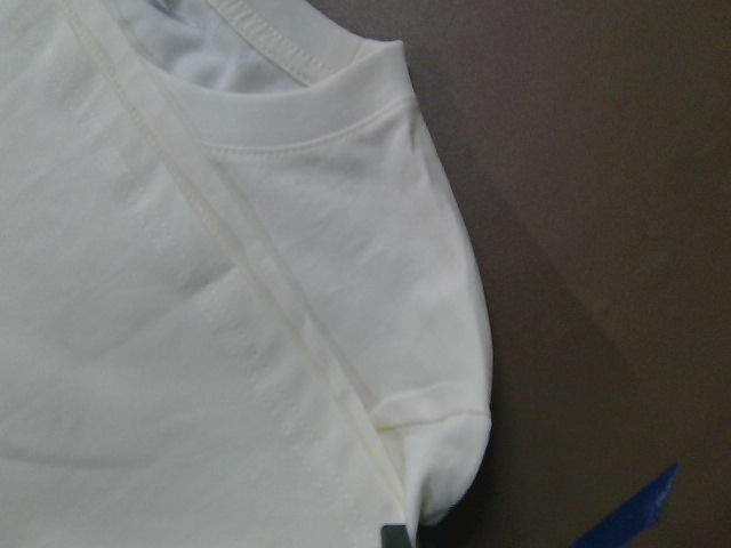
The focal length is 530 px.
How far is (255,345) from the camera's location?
0.185 meters

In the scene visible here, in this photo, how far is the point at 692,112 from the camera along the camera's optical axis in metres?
0.189

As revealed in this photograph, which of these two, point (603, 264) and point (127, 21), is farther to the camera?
point (127, 21)

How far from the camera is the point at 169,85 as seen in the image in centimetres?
20.0

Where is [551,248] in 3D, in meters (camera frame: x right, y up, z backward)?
(0.065, 0.008, -0.185)

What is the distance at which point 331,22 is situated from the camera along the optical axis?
19.8 centimetres

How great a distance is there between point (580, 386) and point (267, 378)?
107 millimetres

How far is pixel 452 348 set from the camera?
176 millimetres

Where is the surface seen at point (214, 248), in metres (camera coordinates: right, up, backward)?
(-0.055, 0.009, -0.191)

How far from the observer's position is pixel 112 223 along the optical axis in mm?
195

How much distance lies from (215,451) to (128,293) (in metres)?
0.064

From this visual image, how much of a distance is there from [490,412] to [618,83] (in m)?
0.127

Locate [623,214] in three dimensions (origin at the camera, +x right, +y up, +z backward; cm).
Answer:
(9.0, 2.0, -18.6)

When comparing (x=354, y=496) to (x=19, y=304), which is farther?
(x=19, y=304)

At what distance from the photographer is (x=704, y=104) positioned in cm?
18.9

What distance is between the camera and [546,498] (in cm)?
17.5

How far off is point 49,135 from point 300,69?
0.328 ft

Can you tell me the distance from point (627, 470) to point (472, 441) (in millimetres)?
56

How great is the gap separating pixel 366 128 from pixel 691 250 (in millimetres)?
122

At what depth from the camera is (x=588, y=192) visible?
18.7 cm

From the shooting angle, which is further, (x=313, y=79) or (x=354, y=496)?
(x=313, y=79)
